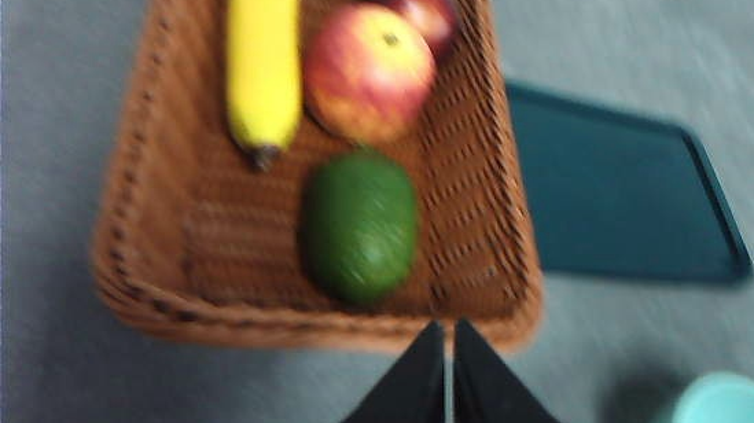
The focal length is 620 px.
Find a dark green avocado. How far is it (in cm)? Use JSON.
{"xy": [359, 224], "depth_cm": 28.4}
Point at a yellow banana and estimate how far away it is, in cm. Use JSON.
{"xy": [264, 3], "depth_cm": 33.3}
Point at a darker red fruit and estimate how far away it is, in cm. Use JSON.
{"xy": [419, 3], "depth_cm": 36.6}
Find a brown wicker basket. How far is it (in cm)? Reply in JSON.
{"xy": [153, 190], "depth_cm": 25.7}
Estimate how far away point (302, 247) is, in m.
0.308
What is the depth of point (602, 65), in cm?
56.8
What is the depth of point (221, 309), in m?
0.237
